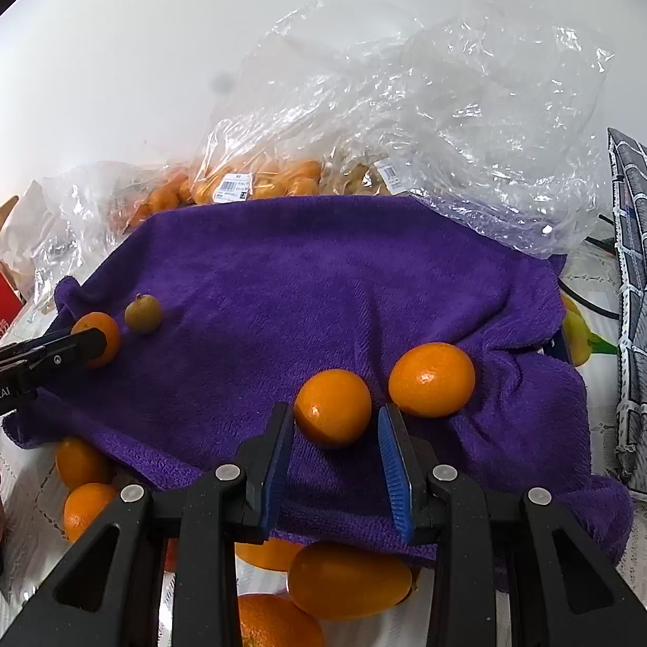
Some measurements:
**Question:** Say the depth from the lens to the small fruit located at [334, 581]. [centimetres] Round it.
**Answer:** It's roughly 8 centimetres from the lens.

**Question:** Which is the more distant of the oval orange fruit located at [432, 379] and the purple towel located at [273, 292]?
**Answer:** The purple towel, it's more distant.

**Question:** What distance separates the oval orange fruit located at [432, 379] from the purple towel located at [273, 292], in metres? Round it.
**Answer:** Estimated: 0.13 metres.

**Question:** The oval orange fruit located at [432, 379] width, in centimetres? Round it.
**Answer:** Best guess: 4 centimetres.

